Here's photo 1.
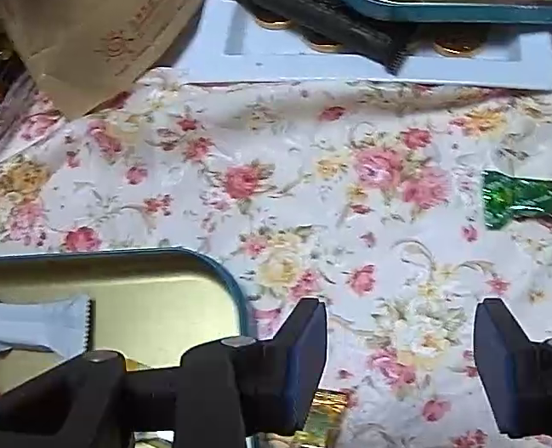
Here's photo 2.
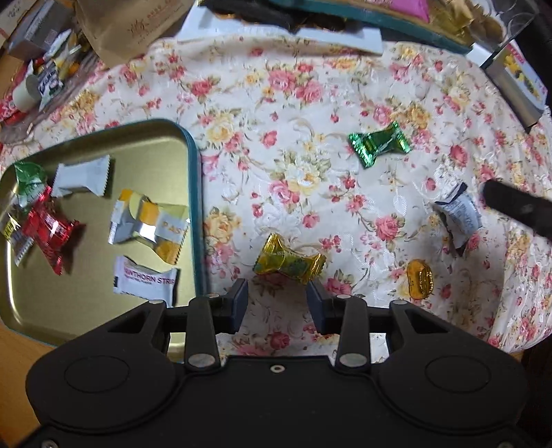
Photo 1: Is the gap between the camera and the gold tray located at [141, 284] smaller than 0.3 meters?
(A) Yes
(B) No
B
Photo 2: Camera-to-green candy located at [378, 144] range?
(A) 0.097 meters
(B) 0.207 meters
B
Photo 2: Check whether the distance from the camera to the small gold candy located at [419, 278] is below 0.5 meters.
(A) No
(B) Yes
B
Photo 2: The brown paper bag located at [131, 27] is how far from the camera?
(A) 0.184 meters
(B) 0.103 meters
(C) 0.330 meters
A
